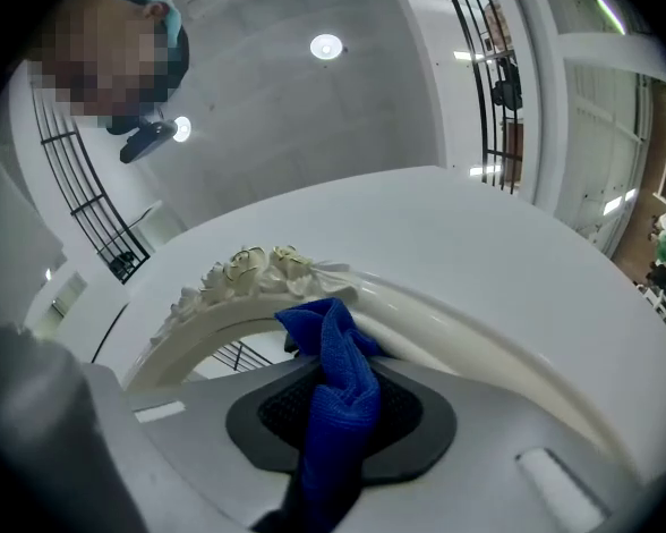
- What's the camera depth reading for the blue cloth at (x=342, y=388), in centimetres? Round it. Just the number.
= 8
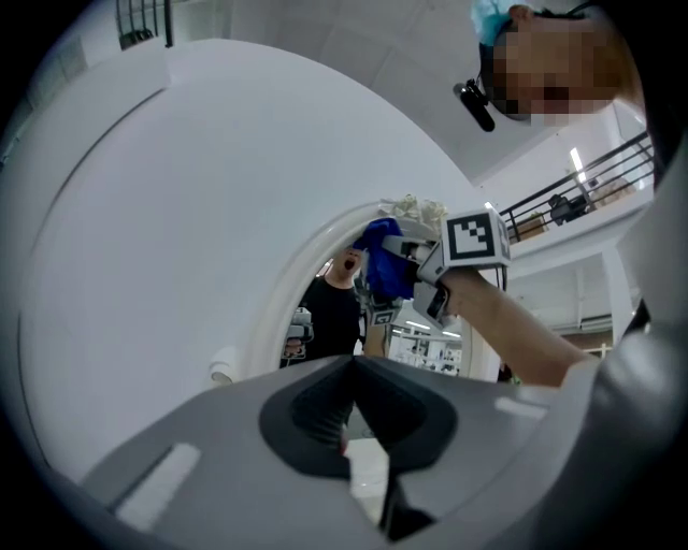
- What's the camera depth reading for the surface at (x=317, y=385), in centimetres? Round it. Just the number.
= 7
